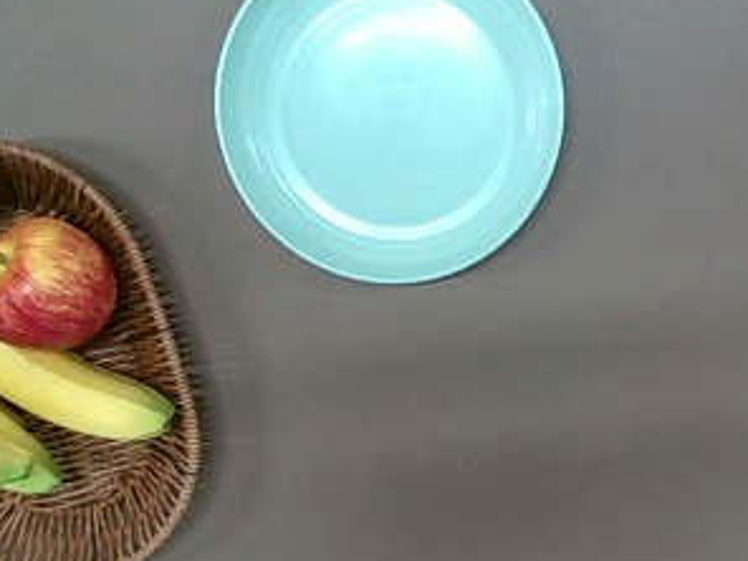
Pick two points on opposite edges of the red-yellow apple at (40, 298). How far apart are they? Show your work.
Real span ≈ 7.1 cm
Edge pixels: (40, 218), (40, 347)
Span in pixels = 347 − 218 = 129 px
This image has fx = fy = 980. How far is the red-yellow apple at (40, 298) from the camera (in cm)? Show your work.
Distance from the camera = focal length × real span / span in pixels = 980 × 7.1 / 129 = 53.9 cm
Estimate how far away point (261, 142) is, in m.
0.56
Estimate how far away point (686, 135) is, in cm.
56.8
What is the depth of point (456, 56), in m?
0.56
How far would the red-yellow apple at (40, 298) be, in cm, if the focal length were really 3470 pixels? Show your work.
Distance from the camera = focal length × real span / span in pixels = 3470 × 7.1 / 129 = 191.0 cm
